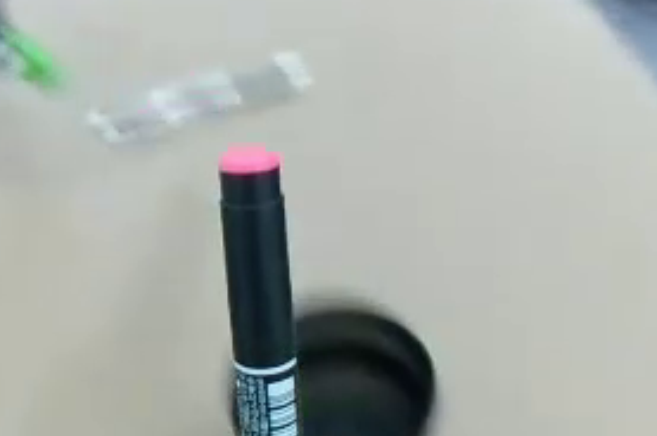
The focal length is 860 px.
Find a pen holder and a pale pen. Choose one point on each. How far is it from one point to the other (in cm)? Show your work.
Pen holder: pixel (383, 411), depth: about 33.9 cm
Pale pen: pixel (198, 95), depth: about 54.0 cm
Difference in the image plane: about 20.3 cm
Depth difference = 54.0 - 33.9 = 20.1 cm
Total distance = sqrt(difference in the image plane^2 + depth difference^2) = sqrt(20.3^2 + 20.1^2) = 28.6 cm
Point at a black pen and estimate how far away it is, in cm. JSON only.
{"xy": [259, 330], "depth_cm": 11.8}
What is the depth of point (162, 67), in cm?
55.9
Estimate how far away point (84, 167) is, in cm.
52.4
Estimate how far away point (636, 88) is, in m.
0.510
